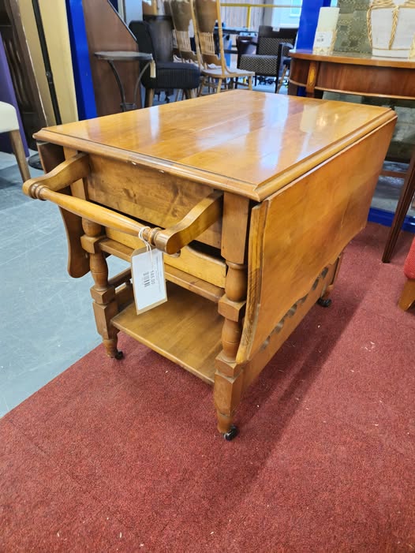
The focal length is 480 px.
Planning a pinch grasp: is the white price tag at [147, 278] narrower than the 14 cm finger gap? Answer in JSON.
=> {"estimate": true}
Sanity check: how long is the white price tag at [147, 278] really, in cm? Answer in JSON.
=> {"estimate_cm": 11.1}
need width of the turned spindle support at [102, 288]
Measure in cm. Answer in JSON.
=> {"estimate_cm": 5.5}
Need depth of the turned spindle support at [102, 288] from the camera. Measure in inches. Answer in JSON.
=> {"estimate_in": 46.0}
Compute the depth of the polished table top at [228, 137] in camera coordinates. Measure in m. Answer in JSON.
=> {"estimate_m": 0.971}
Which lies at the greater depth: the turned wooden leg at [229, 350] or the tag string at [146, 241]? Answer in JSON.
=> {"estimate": "turned wooden leg"}
